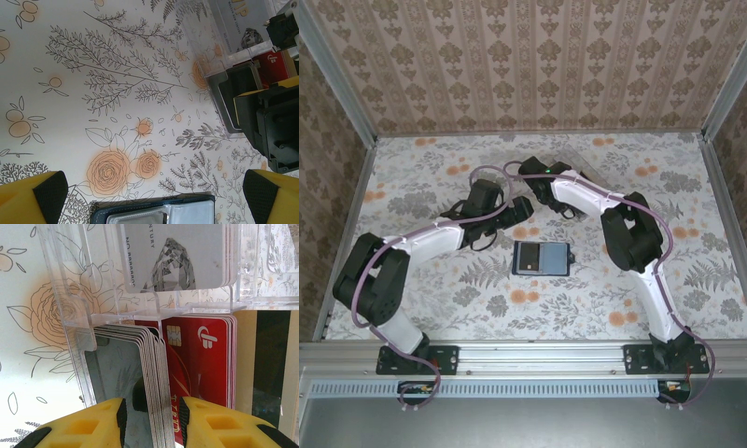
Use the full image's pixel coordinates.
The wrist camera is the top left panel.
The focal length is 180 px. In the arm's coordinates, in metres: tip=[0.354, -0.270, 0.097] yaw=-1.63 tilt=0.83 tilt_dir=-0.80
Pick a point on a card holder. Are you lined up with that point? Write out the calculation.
Card holder: at (154, 212)
Going straight down, the gripper lands at: (99, 161)
Offset right in the image ~ 0.050 m
Offset up in the image ~ -0.051 m
Image right, in the arm's axes = (cos(yaw), sin(yaw)) = (cos(-1.63), sin(-1.63)) = (-0.059, -0.998)
Image up, in the arm's axes = (-sin(yaw), cos(yaw)) = (0.998, -0.059)
Move = offset right * image right + offset up * image up = 0.050 * (-0.059, -0.998) + (-0.051) * (0.998, -0.059) = (-0.054, -0.047) m
Target = tip + move = (0.354, -0.270) + (-0.054, -0.047) = (0.300, -0.317) m
Length of the move = sqrt((-0.054)**2 + (-0.047)**2) = 0.072 m
Lined up (within 0.02 m)? 0.072 >= 0.02, so no
